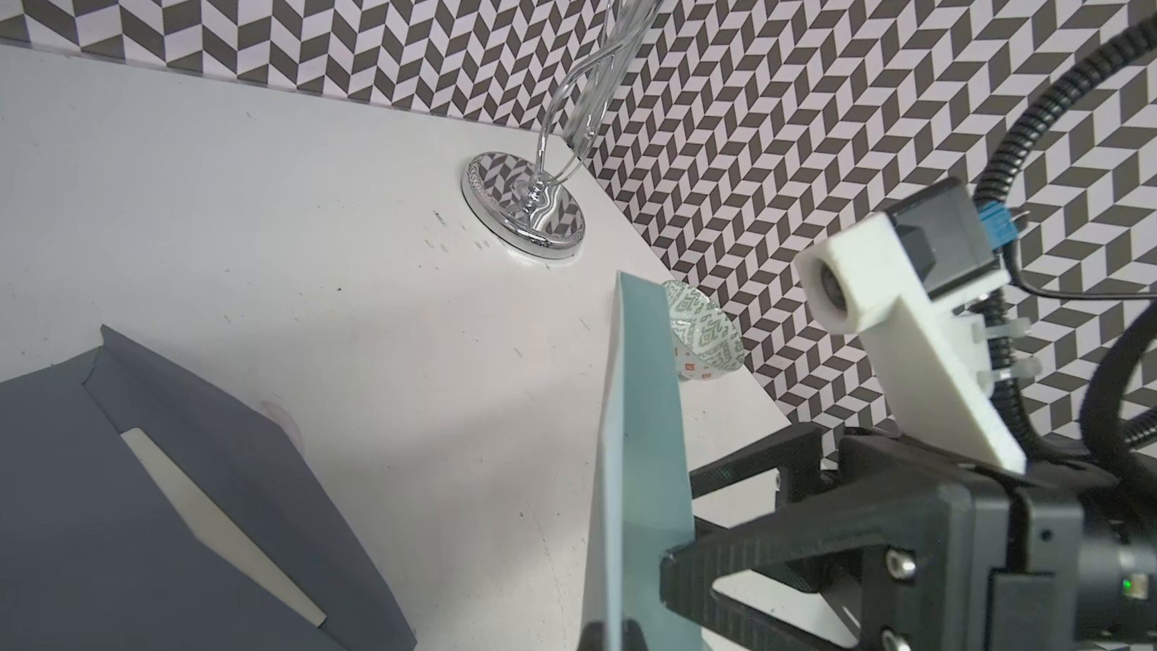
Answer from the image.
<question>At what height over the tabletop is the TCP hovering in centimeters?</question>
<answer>19.6 cm</answer>
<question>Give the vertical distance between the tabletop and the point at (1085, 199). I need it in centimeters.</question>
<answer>33.2 cm</answer>
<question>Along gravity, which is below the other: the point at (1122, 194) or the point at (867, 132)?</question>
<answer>the point at (867, 132)</answer>
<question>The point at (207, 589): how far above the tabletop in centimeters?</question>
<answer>0.0 cm</answer>
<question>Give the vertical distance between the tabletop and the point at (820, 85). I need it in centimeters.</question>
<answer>25.7 cm</answer>
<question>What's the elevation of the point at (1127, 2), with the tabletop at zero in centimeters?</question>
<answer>44.0 cm</answer>
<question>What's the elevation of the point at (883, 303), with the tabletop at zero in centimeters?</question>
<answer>25.1 cm</answer>
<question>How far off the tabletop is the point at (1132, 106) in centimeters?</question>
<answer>39.6 cm</answer>
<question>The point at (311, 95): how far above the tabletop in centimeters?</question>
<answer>0.0 cm</answer>
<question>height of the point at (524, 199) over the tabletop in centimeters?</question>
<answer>2.7 cm</answer>
